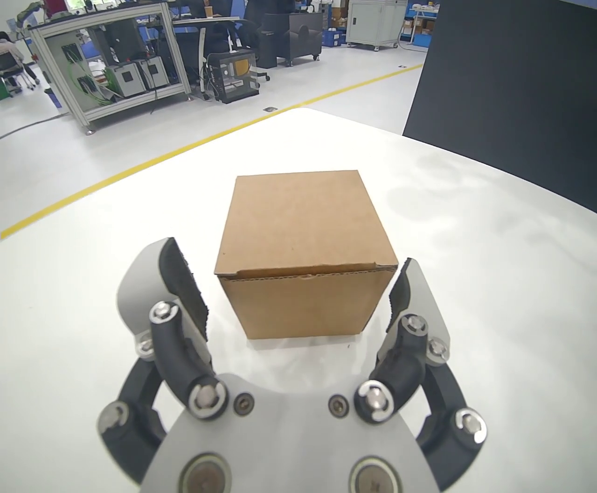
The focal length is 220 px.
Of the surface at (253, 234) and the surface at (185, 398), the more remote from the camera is the surface at (253, 234).
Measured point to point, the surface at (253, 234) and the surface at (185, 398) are 7.1 cm apart.
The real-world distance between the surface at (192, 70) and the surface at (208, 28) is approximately 48.8 cm.
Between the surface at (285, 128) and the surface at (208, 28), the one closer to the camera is the surface at (285, 128).
